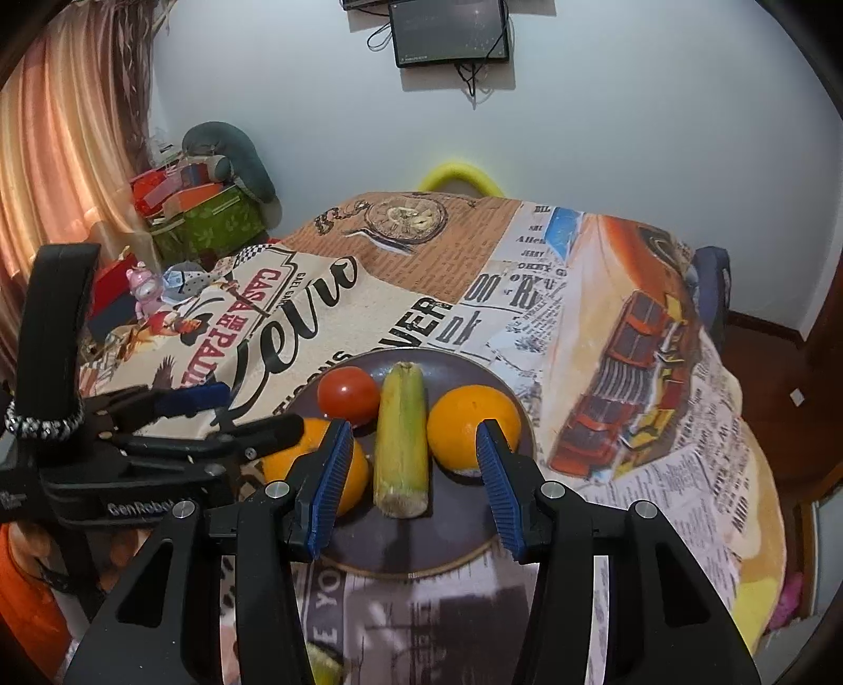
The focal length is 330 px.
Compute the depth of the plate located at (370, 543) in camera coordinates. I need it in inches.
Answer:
7.1 inches.
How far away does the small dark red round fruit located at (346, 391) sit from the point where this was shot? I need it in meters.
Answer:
0.231 meters.
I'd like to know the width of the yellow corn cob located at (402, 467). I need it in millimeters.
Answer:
34 millimeters.
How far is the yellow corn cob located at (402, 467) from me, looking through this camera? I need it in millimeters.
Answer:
190 millimeters.
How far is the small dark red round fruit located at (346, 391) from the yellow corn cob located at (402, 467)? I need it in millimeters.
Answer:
72 millimeters.
